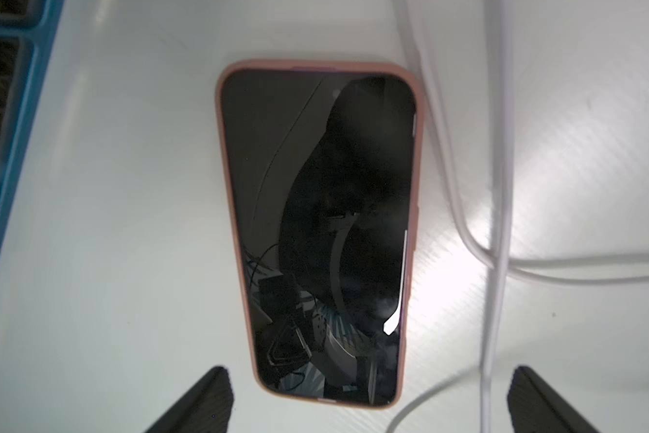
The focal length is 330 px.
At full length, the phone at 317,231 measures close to 15.3 cm.
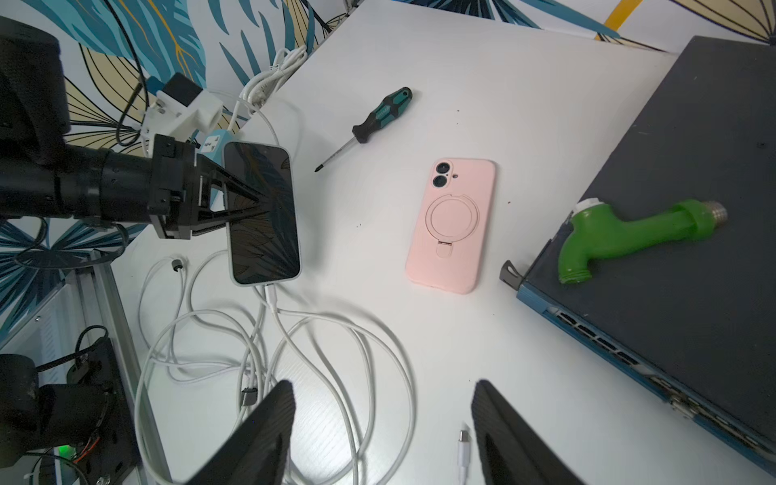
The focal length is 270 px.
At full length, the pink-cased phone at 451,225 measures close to 15.2 cm.
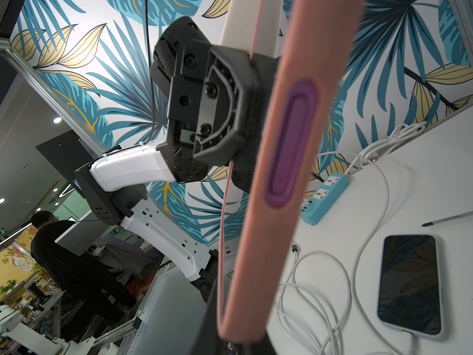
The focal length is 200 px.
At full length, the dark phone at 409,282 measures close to 14.3 cm.
